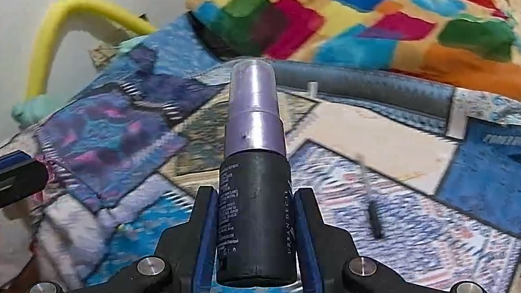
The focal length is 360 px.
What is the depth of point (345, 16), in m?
0.71
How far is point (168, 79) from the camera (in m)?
0.67
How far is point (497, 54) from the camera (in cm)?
47.2
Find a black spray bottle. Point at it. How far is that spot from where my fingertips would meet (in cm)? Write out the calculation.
Where the fingertips would meet: pixel (252, 210), depth ≈ 12.9 cm
Black spray bottle: pixel (255, 192), depth ≈ 10.5 cm
Ahead = object depth − fingertip depth = 10.5 − 12.9 = -2.4 cm
Right of the fingertips ≈ 0.1 cm
Down from the fingertips ≈ -1.2 cm
Distance = √(ahead² + right² + down²) = √((-2.4)² + 0.1² + (-1.2)²) = 2.7 cm
